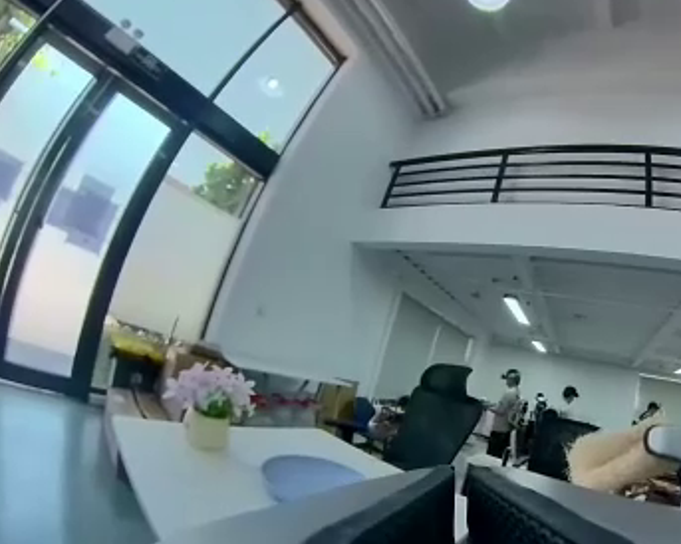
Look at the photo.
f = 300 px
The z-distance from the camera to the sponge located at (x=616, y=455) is 0.14 m.
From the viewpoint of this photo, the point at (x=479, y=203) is 2.77 m away.
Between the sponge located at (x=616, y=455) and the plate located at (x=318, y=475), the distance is 0.68 m.
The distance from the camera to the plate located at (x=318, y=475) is 0.65 m.
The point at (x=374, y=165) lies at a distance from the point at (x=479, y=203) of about 1.64 m.
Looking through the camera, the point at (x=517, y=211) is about 2.38 m away.
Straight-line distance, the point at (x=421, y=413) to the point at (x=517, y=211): 2.04 m.
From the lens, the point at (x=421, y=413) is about 1.37 m away.
